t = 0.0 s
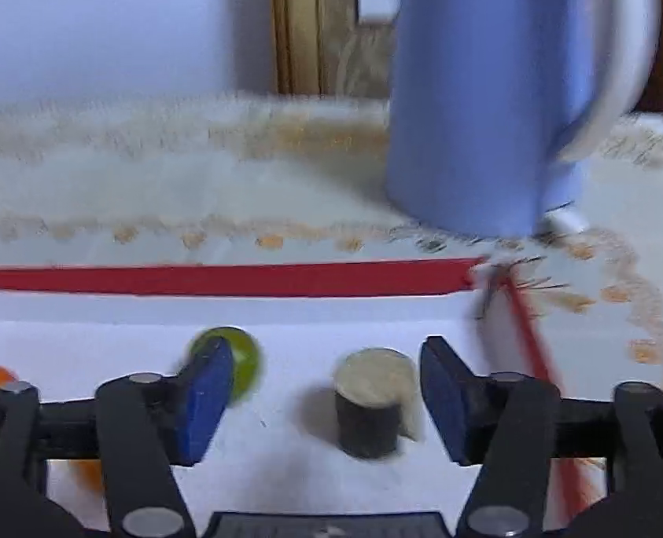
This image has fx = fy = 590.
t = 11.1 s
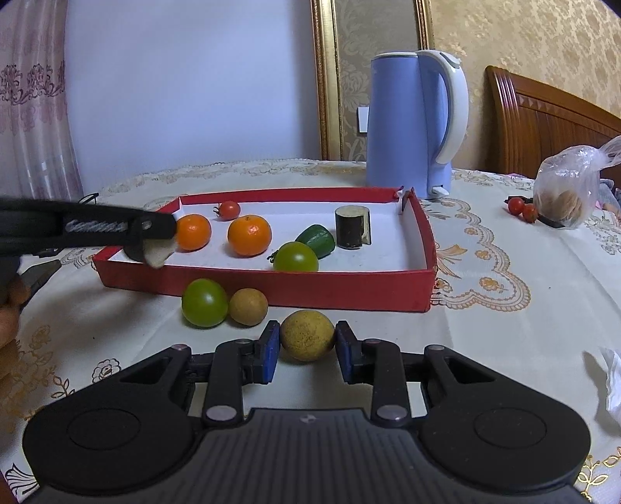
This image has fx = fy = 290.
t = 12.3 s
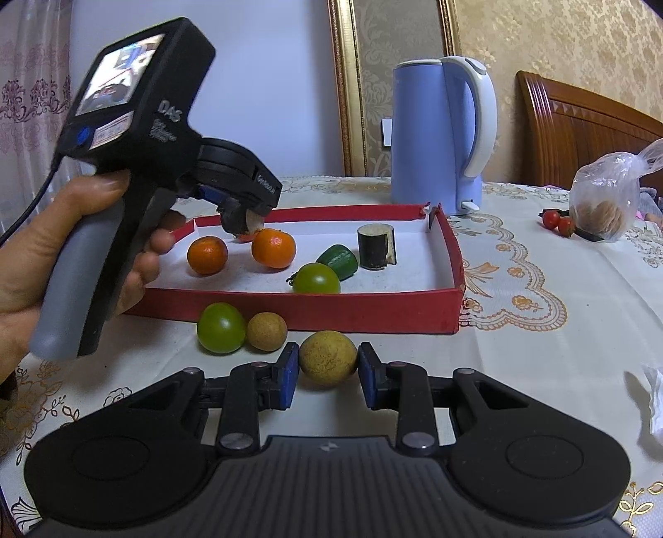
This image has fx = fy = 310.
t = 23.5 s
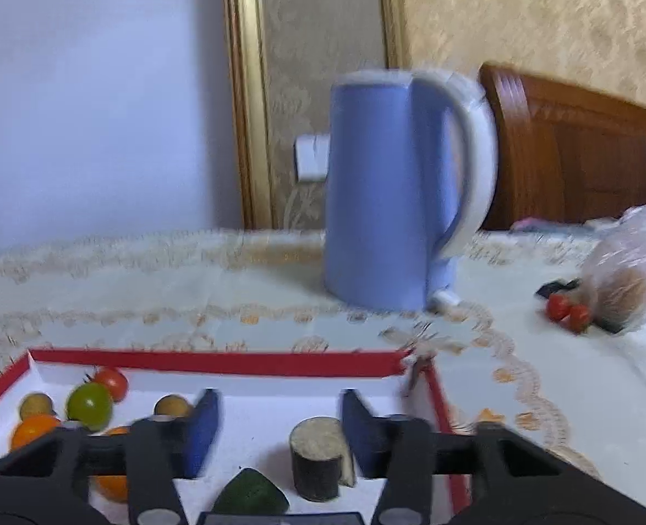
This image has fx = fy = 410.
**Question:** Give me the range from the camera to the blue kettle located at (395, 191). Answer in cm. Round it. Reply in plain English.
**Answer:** It's 37 cm away.

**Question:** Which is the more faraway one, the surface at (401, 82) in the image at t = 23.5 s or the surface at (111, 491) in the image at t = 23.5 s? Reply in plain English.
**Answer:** That would be the surface at (401, 82) in the image at t = 23.5 s.

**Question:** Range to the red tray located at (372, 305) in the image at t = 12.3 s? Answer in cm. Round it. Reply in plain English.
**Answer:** I'd say 19 cm.

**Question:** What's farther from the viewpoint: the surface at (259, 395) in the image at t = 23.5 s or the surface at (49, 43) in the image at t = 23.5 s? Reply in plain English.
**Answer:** The surface at (49, 43) in the image at t = 23.5 s is further away.

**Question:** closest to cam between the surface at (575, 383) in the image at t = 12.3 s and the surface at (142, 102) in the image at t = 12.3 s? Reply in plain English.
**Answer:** The nearer one is the surface at (142, 102) in the image at t = 12.3 s.

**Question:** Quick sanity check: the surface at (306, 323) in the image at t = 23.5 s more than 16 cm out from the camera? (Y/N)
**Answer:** Y

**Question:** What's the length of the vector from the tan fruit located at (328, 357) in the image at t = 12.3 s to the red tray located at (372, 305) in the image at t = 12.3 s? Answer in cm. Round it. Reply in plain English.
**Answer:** Straight line: 7 cm.

